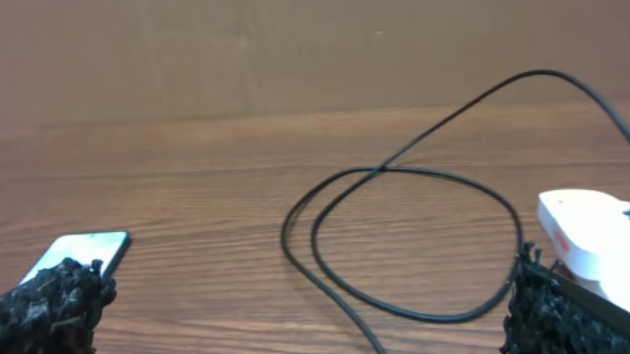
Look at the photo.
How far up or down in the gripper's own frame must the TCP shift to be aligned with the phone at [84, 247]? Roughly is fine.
You'd move 20 centimetres down.
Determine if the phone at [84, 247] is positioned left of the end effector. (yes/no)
yes
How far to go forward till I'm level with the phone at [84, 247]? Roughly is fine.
24 centimetres ahead.
